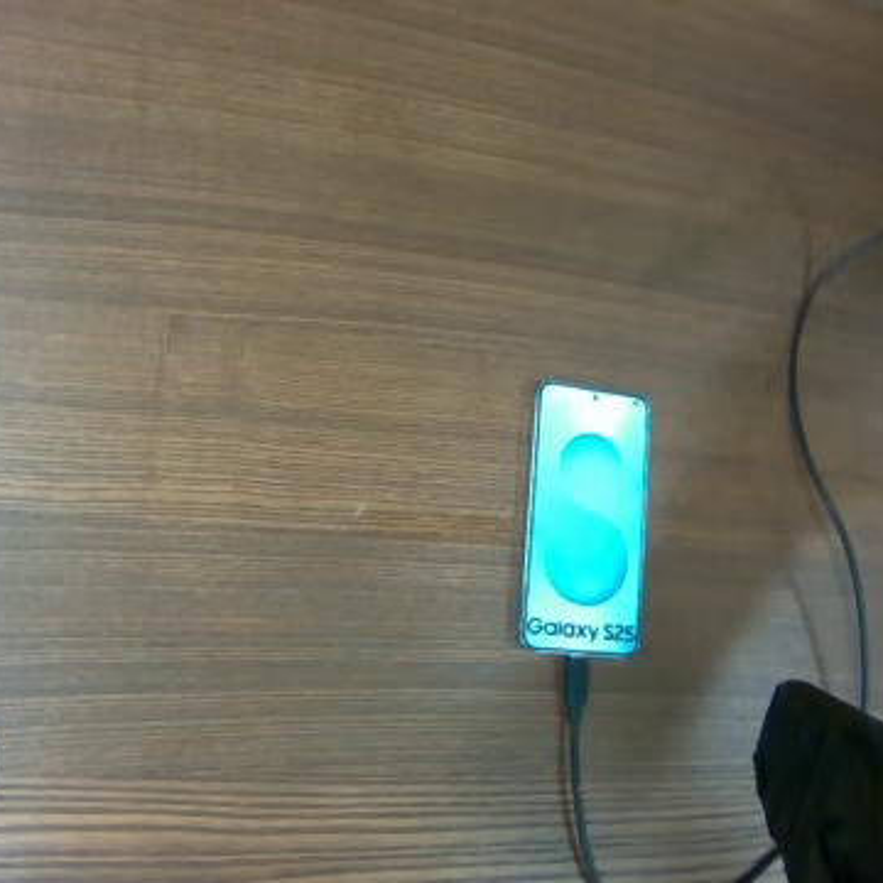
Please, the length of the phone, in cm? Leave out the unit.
14.5
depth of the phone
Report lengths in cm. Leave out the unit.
42.9
